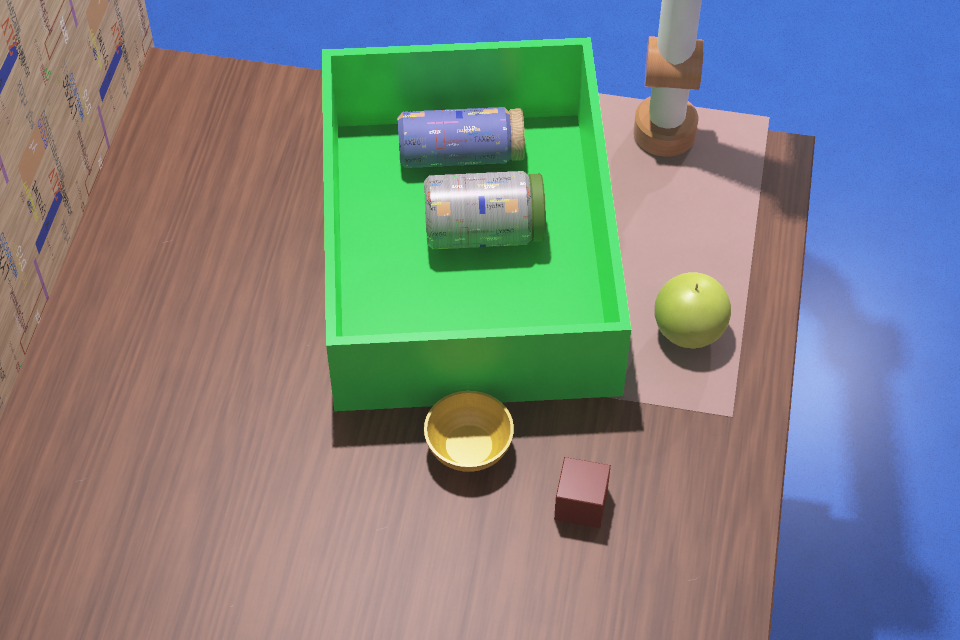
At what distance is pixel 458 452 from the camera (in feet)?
5.756

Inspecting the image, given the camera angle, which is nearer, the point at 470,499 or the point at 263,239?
the point at 470,499

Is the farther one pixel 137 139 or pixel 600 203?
pixel 137 139

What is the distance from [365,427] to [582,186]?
1.297 ft

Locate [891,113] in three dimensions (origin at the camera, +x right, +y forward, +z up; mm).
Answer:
(719, 3019, 361)

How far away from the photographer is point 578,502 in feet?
5.498

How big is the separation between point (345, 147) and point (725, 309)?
0.493 meters

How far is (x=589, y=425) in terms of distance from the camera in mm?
1778

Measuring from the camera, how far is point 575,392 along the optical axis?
5.862 ft

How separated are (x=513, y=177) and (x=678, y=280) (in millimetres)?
214

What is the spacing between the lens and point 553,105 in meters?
2.004

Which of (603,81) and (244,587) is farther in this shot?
(603,81)

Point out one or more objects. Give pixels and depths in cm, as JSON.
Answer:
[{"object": "jar", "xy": [484, 209], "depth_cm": 184.6}, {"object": "cube", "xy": [582, 492], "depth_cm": 167.9}]

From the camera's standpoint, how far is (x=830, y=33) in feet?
10.276

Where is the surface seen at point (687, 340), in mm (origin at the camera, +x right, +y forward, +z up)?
(215, 1793, -21)

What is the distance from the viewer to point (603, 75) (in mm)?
3071

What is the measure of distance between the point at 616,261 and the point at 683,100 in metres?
0.279

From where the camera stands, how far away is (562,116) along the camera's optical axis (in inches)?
79.52
